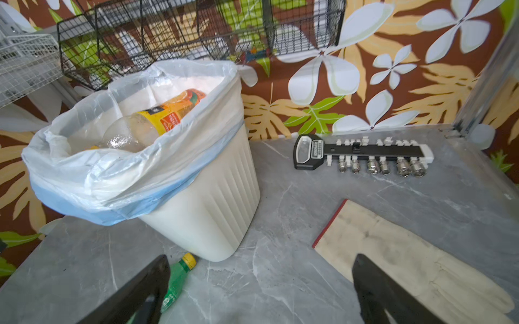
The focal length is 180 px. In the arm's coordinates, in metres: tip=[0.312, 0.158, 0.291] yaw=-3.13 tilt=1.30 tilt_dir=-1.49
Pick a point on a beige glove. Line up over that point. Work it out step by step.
Beige glove: pixel (453, 289)
Where the gripper would land: below the image
Error right in the image ≈ 0.228 m
Error up in the image ≈ 0.040 m
Image right, in the arm's axes = (cos(yaw), sin(yaw)) = (cos(-3.13), sin(-3.13)) = (-1.000, -0.012)
Image up, in the arm's axes = (-sin(yaw), cos(yaw)) = (0.012, -1.000)
Move = error right × image right + error up × image up = 0.228 × (-1.000, -0.012) + 0.040 × (0.012, -1.000) = (-0.228, -0.043) m
Goal = tip + move = (0.312, 0.158) + (-0.228, -0.043) = (0.084, 0.115) m
Distance to move = √((-0.228)² + (-0.043)²) = 0.232 m
Lined up already (within 0.02 m)? 0.232 ≥ 0.02, so no
